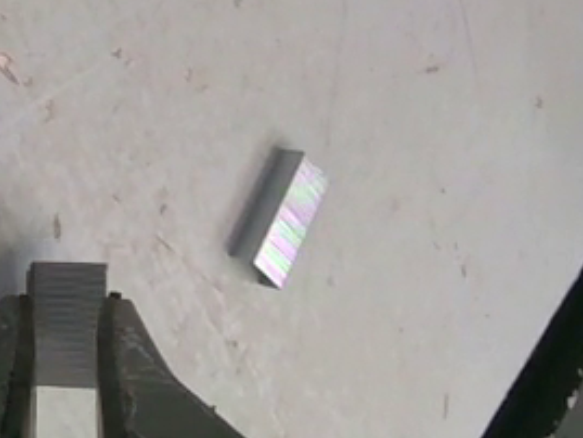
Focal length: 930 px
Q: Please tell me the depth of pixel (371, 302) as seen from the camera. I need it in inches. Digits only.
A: 9.3
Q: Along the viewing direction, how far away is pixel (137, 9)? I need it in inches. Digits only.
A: 6.3
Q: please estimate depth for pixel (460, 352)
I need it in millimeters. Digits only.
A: 279
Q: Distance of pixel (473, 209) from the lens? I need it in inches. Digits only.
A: 10.7
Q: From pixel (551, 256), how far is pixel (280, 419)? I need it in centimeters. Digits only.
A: 13.8
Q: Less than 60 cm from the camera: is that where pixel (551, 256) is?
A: Yes
